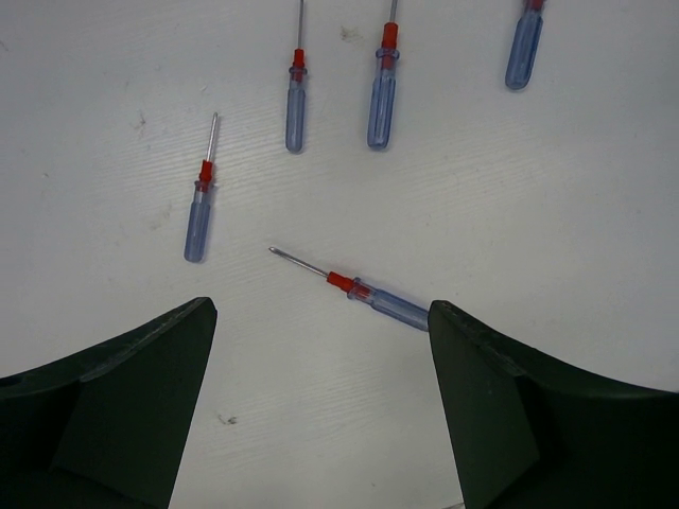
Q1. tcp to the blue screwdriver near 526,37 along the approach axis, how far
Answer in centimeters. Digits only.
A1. 28.4

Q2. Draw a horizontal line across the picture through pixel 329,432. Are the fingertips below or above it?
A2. above

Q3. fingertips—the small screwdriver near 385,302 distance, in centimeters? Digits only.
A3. 21.1

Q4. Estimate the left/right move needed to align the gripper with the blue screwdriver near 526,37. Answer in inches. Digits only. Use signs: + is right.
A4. 6.5

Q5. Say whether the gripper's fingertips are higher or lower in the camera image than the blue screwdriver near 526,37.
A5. lower

